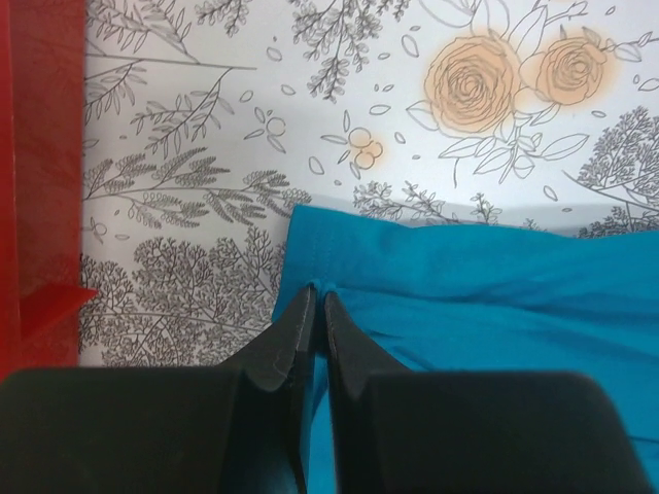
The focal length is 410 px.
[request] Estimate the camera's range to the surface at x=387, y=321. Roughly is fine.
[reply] 0.19 metres
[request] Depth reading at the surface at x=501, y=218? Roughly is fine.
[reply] 0.18 metres
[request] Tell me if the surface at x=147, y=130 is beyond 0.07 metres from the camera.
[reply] yes
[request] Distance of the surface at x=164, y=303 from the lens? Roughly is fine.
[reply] 0.20 metres
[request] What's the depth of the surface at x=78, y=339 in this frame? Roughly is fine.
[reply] 0.21 metres
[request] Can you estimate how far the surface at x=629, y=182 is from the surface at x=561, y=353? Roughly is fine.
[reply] 0.08 metres
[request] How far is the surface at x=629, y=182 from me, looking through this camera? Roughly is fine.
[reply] 0.18 metres
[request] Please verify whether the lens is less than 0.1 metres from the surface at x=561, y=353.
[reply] no
